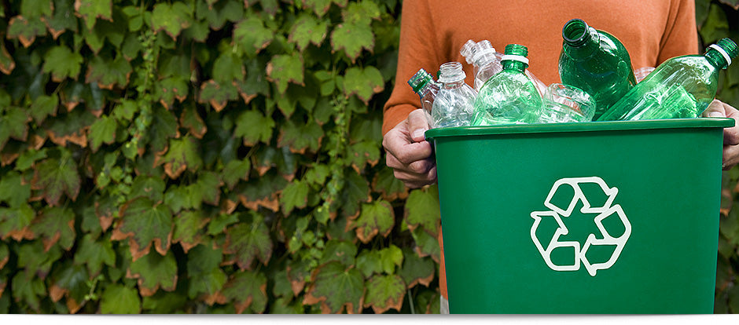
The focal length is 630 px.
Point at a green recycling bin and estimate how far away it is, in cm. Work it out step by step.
Location: (582, 215)
Edges: (443, 220), (716, 213)
Span in the image = sqrt((716 - 443)^2 + (220 - 213)^2) = 273 px
True span: about 33.9 cm
Depth = focal length * true span / span in the image = 630 * 33.9 / 273 = 78.2 cm
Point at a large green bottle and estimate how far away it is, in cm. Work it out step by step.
Location: (595, 64)
Edges: (566, 23), (619, 99)
Span in the image = sqrt((619 - 566)^2 + (99 - 23)^2) = 93 px
True span: about 12.5 cm
Depth = focal length * true span / span in the image = 630 * 12.5 / 93 = 84.7 cm
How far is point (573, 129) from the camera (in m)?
0.749
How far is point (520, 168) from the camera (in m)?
0.776
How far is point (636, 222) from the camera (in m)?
0.765
